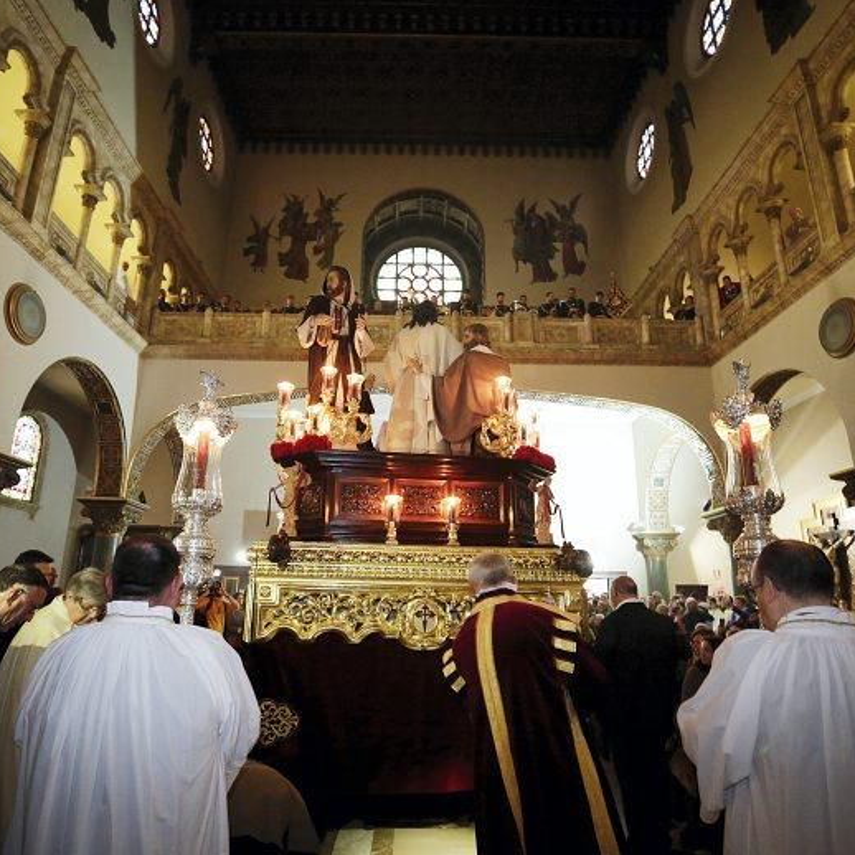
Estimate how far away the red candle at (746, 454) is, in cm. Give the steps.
Edges: (745, 422), (748, 486)
True span ≈ 36.0 cm
Apparent span = √((748 - 745)² + (486 - 422)²) = 64 px
Focal length ≈ 630 px
Depth = focal length · true span / apparent span = 630 · 36.0 / 64 = 354.4 cm
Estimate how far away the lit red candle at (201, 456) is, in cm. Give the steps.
Edges: (205, 421), (199, 490)
True span ≈ 38.8 cm
Apparent span = √((205 - 199)² + (490 - 421)²) = 69 px
Depth = focal length · true span / apparent span = 630 · 38.8 / 69 = 354.3 cm
